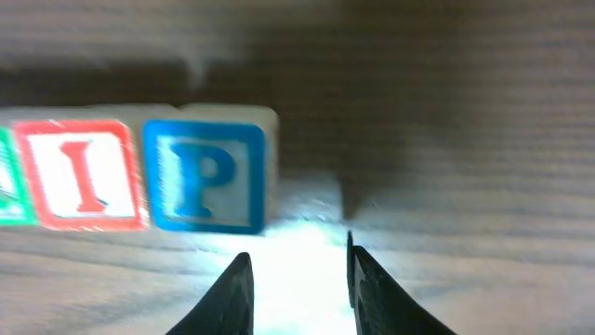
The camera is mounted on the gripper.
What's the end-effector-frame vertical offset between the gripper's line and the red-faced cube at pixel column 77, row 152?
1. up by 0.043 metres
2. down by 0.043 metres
1

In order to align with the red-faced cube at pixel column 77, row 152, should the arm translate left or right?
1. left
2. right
1

